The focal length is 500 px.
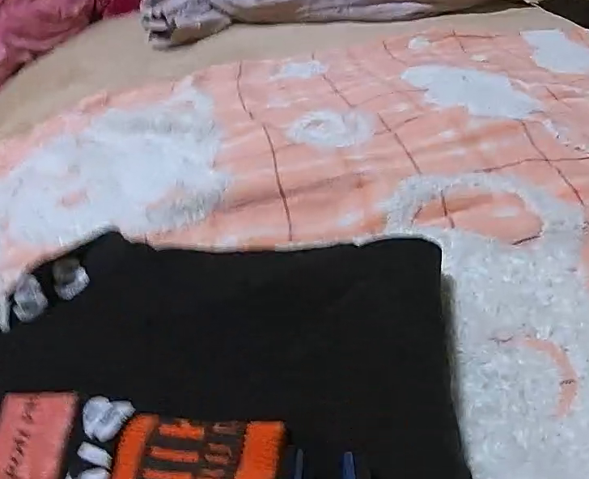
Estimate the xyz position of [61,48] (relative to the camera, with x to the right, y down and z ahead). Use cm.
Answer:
(-63.6, -55.5, 119.9)

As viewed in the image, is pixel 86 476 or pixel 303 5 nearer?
pixel 86 476

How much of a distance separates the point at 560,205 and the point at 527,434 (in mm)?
139

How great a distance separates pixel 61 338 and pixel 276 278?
0.102 meters

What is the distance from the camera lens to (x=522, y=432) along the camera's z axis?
139 millimetres

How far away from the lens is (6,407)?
0.561ft

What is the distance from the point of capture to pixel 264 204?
275mm

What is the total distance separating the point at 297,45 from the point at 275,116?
0.251m

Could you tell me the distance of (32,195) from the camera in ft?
1.221

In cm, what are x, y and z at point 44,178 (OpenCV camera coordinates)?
(-21.7, -6.2, 39.5)

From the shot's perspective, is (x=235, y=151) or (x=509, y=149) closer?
(x=509, y=149)

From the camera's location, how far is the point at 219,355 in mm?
172

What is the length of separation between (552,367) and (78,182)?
1.142ft

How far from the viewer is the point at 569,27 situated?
0.578m

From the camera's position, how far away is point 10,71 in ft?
3.466

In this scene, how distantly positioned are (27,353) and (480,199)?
0.233m

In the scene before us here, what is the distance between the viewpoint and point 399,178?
10.73 inches

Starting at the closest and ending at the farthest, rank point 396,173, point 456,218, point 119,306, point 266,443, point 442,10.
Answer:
point 266,443, point 119,306, point 456,218, point 396,173, point 442,10

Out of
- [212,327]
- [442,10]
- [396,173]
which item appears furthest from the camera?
[442,10]

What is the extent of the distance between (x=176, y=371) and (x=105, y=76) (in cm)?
64.9

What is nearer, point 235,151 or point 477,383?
point 477,383

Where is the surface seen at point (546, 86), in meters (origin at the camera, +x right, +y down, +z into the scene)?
(0.210, -0.142, 0.377)

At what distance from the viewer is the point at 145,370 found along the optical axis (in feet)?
0.574
